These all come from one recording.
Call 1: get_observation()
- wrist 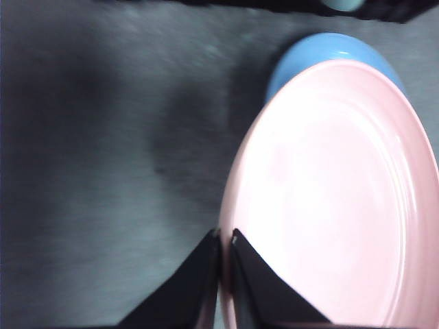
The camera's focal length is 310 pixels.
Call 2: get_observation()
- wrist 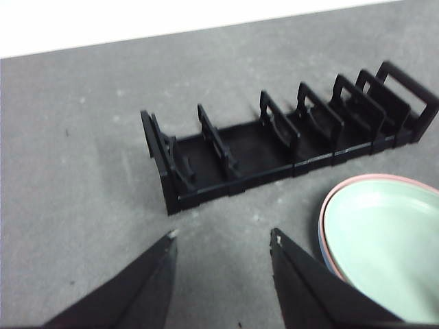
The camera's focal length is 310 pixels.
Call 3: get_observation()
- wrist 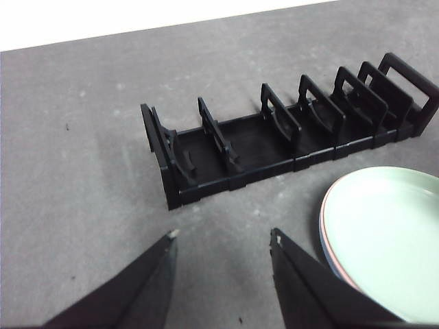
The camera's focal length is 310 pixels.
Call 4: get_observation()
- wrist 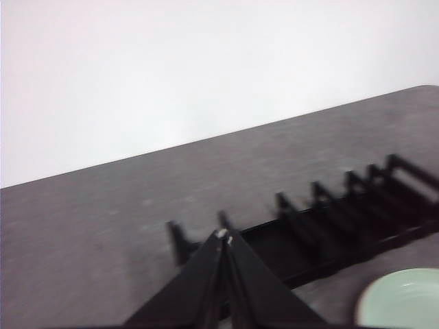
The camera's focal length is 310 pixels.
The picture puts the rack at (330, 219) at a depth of 0.504 meters.
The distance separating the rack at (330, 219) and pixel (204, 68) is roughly 0.436 meters.
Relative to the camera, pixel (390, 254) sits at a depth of 0.453 meters.
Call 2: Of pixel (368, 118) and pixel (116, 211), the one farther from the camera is pixel (368, 118).
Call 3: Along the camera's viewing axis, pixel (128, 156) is 0.447 meters out.
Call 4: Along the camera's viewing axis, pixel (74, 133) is 0.686 meters out.
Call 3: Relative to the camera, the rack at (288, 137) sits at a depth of 0.422 meters.
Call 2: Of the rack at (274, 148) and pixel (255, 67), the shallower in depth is the rack at (274, 148).
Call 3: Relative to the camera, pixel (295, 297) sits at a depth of 0.091 meters.
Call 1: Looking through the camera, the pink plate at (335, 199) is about 0.200 meters away.
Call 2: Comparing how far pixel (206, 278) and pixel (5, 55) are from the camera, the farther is pixel (5, 55).
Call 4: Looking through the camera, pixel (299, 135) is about 0.785 meters away.
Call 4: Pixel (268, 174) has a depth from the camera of 0.650 meters.
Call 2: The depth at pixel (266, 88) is 0.578 meters.
